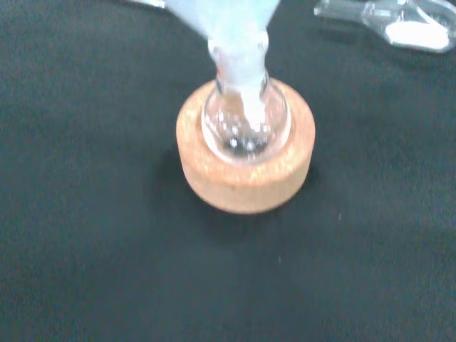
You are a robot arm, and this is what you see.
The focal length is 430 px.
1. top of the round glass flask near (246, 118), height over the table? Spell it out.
Ninety-four millimetres
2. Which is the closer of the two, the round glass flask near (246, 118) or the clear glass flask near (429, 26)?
The round glass flask
